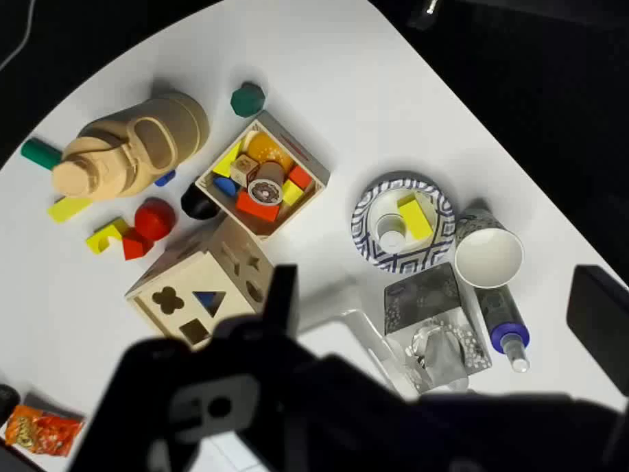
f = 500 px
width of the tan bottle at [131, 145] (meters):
0.089
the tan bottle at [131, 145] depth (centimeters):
53.0
